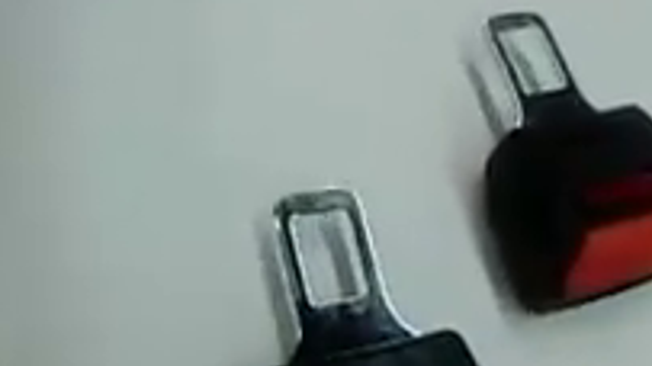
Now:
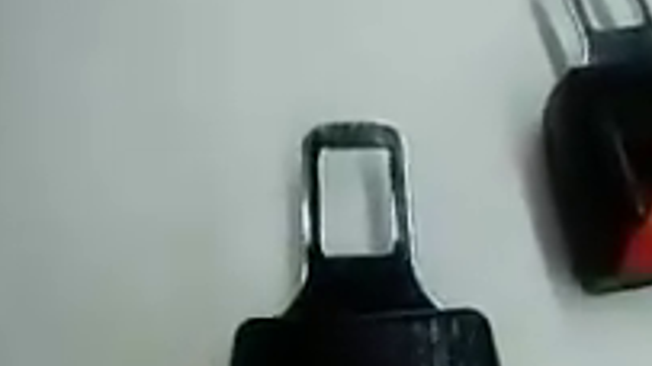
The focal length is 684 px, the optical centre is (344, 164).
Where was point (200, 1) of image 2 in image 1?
[171, 70]
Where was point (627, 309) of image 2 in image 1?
[565, 325]
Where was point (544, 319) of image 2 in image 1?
[495, 335]
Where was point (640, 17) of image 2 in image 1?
[564, 81]
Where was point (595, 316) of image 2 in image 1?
[538, 331]
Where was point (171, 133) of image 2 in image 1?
[155, 193]
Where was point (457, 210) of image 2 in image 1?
[414, 254]
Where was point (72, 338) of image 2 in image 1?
out of view
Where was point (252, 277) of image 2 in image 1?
[240, 321]
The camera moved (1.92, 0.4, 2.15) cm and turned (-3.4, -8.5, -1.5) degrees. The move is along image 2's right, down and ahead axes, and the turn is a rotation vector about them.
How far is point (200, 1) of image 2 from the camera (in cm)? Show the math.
In image 1: (171, 70)
Lens distortion: small
Corrected for the turn = (171, 70) rotated by (3.4, 8.5, 1.5) degrees = (278, 28)
Shift in x = 278 - 200 = 78 px
Pixels from centre = 278 - 344 = -66 px
Depth = (focal length × move right - pixels from centre × move ahead) / shift = (684 × 1.92 - (-66) × 2.15) / 78 = (1313.28 - (-141.9)) / 78 = 1455.18 / 78 = 18.7 cm
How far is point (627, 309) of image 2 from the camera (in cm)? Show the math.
In image 1: (565, 325)
Lens distortion: too large to triangulate
Depth ≈ 15.0 cm
